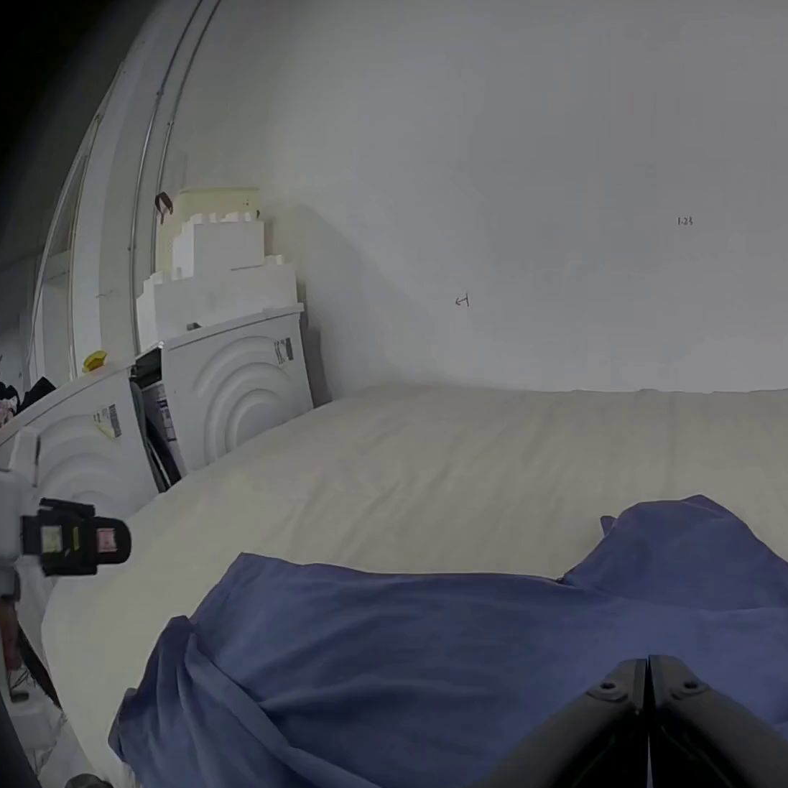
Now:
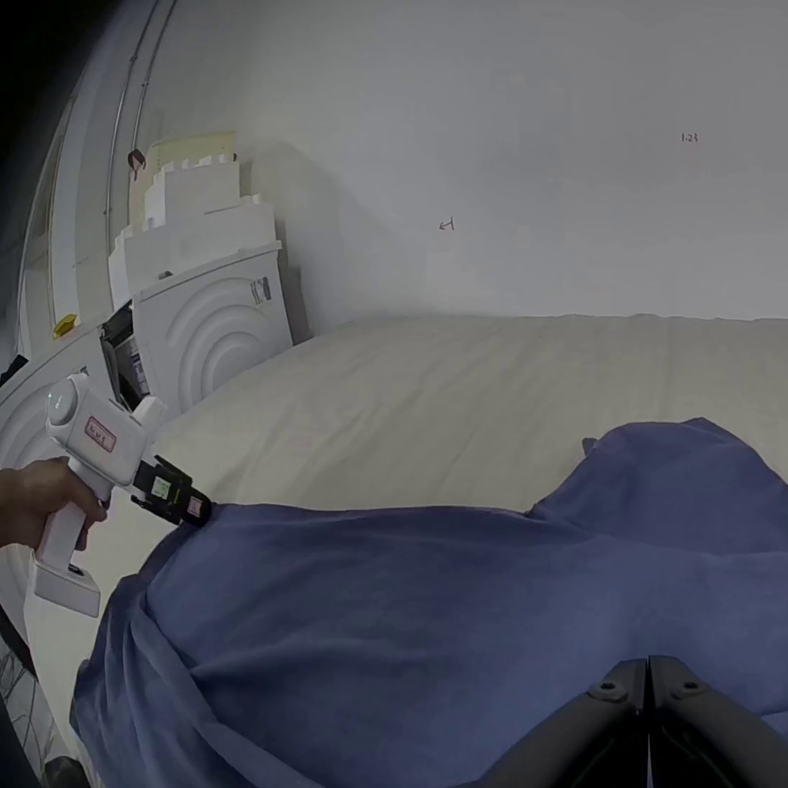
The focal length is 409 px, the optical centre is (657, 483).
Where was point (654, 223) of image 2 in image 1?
[654, 302]
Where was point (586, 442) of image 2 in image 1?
[604, 520]
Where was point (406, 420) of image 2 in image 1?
[440, 494]
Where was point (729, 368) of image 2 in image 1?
[724, 445]
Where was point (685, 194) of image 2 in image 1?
[682, 275]
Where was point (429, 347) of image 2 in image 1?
[450, 420]
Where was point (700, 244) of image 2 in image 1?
[696, 322]
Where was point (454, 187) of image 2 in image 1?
[469, 265]
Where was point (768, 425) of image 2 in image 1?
[758, 499]
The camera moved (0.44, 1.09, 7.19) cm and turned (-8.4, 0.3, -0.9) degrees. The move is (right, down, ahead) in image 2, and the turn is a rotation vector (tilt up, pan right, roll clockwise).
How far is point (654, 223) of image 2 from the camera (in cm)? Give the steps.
Match in image 1: (654, 302)
Lens distortion: too large to triangulate
Estimated depth ≈ 86.8 cm
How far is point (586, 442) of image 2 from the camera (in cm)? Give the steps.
Match in image 1: (604, 520)
Lens distortion: small
Corrected for the turn = (604, 520) rotated by (8.4, -0.3, 0.9) degrees = (602, 459)
Shift in y = 459 - 442 = 17 px
Pixels from centre = 459 - 483 = -24 px
Depth = (focal length * move down - pixels from centre * move ahead) / shift = (409 * 1.09 - (-24) * 7.19) / 17 = (445.81 - (-172.56)) / 17 = 618.37 / 17 = 36.4 cm
